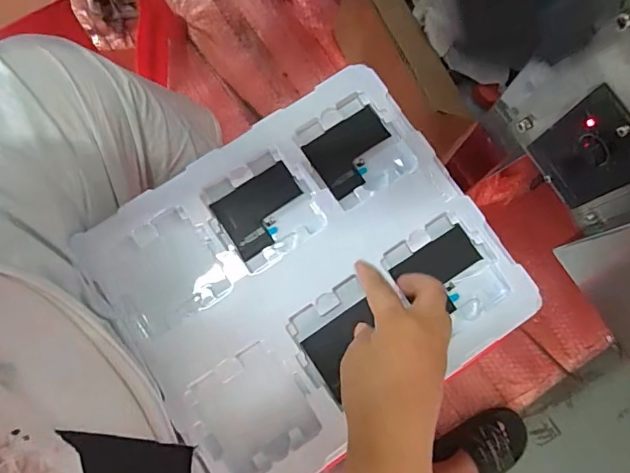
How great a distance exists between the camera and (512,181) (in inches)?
33.88

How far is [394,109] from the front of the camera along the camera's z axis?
44.4 cm

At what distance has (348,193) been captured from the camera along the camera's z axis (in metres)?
0.433

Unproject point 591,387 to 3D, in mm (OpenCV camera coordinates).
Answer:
(546, 297, 927)

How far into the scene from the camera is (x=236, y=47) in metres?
1.021

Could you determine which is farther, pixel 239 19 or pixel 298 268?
pixel 239 19

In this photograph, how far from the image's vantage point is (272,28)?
104.8cm

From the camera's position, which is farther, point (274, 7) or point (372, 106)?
point (274, 7)

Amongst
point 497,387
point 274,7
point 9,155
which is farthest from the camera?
point 274,7

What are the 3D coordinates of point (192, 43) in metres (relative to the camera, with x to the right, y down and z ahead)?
(-0.269, -0.425, 1.049)

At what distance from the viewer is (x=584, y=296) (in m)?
0.886

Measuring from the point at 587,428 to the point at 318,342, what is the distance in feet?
2.563

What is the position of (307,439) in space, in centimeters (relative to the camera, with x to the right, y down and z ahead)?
(-0.6, 16.7, 39.2)

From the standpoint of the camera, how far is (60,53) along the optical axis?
0.468 meters

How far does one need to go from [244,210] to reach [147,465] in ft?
0.717

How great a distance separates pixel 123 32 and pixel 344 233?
878 mm

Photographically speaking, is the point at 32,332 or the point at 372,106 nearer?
the point at 32,332

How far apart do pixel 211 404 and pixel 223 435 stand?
28 millimetres

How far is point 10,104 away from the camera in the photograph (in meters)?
0.420

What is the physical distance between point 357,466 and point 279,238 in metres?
0.217

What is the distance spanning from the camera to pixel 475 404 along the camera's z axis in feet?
2.931

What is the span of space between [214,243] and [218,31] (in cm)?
76.1

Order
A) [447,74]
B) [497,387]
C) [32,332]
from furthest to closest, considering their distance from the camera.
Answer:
[497,387] > [447,74] > [32,332]
